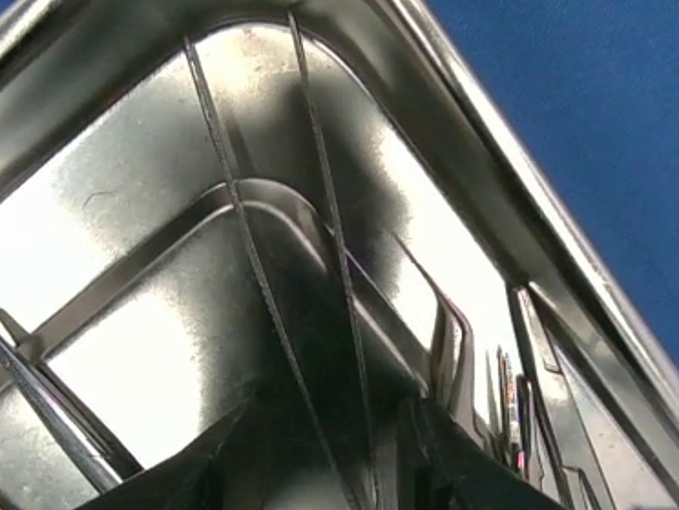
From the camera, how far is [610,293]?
110 millimetres

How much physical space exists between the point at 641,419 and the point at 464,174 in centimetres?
6.9

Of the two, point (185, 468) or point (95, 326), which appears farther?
point (95, 326)

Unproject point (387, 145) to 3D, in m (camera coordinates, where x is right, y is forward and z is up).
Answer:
(0.010, 0.147, 0.022)

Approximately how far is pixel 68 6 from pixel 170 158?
46 millimetres

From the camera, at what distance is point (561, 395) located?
0.507ft

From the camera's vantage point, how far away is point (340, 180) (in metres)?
0.15

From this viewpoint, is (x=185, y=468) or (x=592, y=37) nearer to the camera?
(x=185, y=468)

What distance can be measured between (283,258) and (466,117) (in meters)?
0.06

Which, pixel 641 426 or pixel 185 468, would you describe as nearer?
pixel 185 468

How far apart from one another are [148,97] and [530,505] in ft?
0.34

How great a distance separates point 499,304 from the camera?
151 mm

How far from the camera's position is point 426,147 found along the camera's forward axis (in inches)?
5.75

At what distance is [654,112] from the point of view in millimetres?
148

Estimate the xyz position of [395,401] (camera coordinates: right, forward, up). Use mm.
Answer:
(12, 154, -32)

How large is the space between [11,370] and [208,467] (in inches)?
2.82

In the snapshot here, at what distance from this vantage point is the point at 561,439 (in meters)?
0.16

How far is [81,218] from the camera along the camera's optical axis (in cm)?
14.6

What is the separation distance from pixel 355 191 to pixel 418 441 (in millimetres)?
57

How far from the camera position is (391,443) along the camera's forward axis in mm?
156

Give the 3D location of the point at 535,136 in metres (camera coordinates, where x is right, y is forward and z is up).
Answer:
(0.040, 0.147, 0.024)
